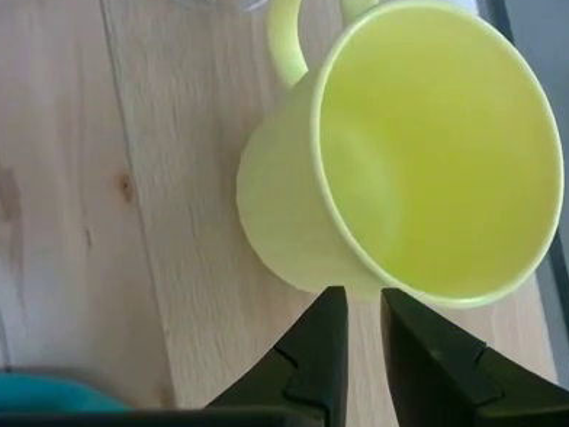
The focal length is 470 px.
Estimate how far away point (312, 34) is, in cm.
21.8
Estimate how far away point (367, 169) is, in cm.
18.7
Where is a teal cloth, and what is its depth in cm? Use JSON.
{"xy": [5, 392], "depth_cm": 25.3}
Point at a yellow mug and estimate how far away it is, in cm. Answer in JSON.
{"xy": [401, 182], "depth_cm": 18.7}
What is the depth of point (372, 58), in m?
0.153
